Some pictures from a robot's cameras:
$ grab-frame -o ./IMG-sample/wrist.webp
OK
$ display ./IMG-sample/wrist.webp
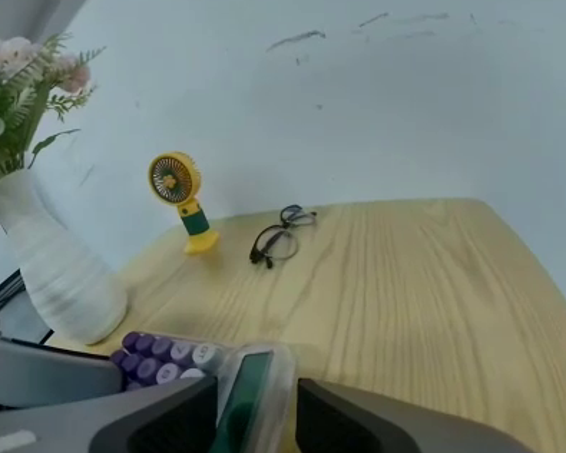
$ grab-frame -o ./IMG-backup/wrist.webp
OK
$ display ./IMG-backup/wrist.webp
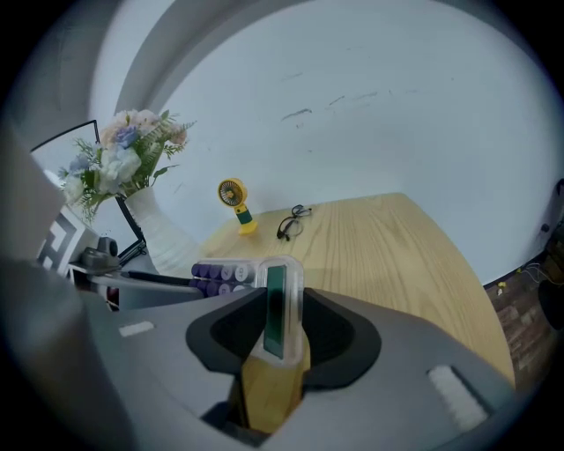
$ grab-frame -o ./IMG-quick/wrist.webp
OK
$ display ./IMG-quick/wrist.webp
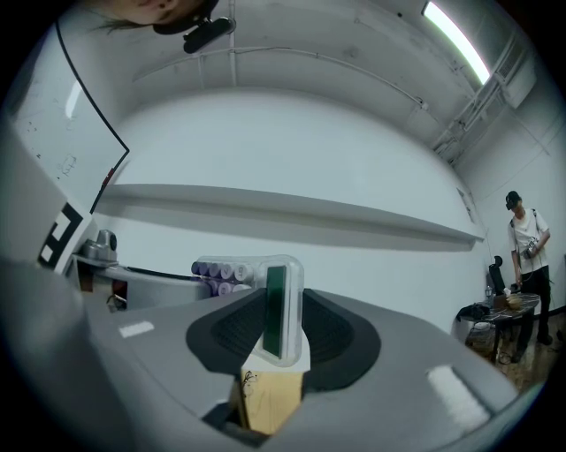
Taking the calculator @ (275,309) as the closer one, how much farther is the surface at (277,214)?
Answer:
58.2 cm.
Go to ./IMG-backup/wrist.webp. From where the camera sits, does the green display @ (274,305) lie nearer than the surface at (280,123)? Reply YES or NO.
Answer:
YES.
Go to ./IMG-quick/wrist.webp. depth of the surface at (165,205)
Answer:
62.0 cm.
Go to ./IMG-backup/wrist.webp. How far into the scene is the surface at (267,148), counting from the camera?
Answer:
33.4 cm.
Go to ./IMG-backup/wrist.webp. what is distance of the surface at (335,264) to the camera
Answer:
17.6 cm.
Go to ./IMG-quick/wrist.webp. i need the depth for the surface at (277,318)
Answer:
10.0 cm.
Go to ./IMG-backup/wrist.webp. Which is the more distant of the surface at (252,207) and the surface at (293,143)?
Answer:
The surface at (252,207).
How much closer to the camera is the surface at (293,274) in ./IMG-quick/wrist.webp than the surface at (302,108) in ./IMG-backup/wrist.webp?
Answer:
15.1 cm.
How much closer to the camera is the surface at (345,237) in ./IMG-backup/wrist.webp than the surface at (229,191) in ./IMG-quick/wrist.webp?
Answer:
32.5 cm.
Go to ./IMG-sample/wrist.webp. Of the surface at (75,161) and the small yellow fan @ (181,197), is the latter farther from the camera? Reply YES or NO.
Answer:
NO.
